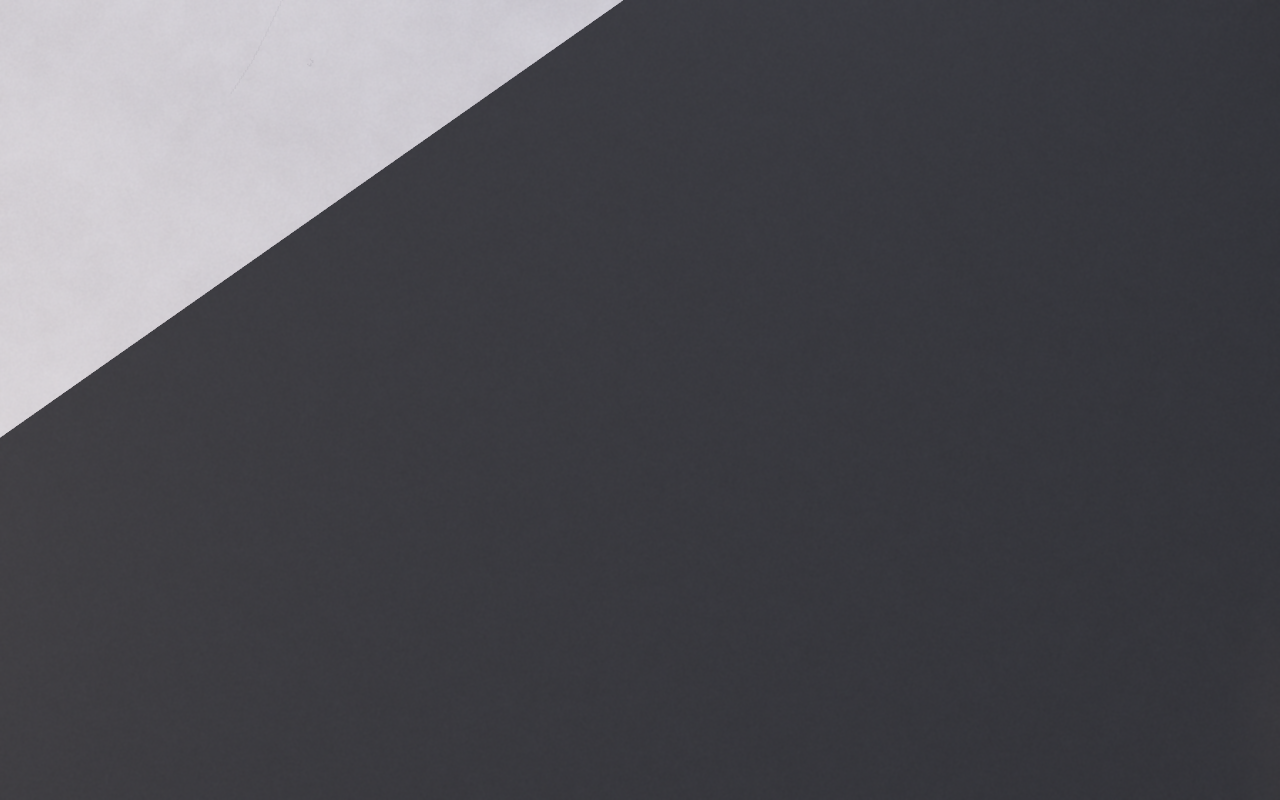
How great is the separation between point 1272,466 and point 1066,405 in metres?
0.025

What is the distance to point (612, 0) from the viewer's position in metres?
0.572

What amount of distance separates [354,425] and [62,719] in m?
0.047

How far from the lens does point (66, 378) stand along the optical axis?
0.552m

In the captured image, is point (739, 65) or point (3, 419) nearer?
point (739, 65)

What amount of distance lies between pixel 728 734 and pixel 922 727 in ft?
0.073

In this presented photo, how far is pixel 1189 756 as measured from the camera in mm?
261

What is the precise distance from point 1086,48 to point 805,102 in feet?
0.114

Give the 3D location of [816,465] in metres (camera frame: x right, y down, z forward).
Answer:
(0.021, 0.008, 0.268)

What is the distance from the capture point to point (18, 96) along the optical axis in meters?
0.567

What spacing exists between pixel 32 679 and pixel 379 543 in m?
0.042

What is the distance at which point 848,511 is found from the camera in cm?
26.7

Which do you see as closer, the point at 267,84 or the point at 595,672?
the point at 595,672

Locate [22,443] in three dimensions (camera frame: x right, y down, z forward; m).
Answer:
(-0.072, 0.005, 0.268)

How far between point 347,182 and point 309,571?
1.009 ft

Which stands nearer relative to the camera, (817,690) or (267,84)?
(817,690)

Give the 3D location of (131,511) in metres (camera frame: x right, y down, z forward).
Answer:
(-0.059, 0.013, 0.267)

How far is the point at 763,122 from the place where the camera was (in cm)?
27.7

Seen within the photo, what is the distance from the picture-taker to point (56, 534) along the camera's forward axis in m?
0.266

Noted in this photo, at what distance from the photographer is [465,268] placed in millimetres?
273

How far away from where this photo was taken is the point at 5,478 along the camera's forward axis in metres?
0.268
